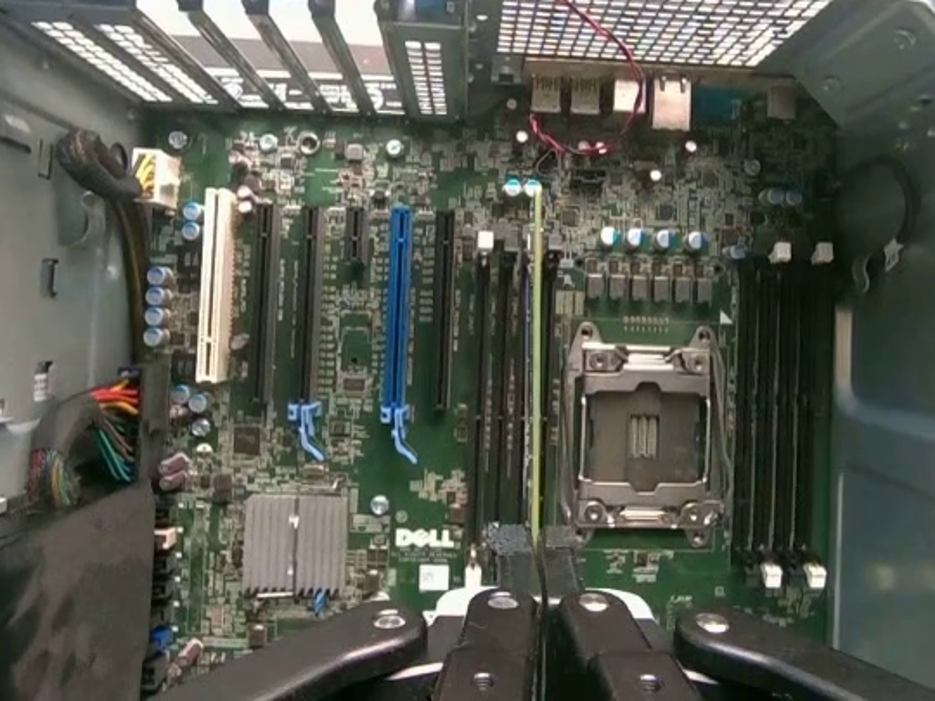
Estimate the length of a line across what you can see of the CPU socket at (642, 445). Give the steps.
Physical span: about 8.4 cm
Edges: (639, 526), (647, 344)
Span in the image = sqrt((647 - 639)^2 + (526 - 344)^2) = 182 px
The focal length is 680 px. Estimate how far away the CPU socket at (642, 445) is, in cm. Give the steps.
Distance = focal length * physical span / span in the image = 680 * 8.4 / 182 = 31.4 cm
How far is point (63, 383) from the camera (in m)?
0.264
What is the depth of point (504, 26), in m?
0.262
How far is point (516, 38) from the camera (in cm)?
27.3
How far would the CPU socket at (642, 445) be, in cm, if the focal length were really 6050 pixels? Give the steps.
Distance = focal length * physical span / span in the image = 6050 * 8.4 / 182 = 279.2 cm
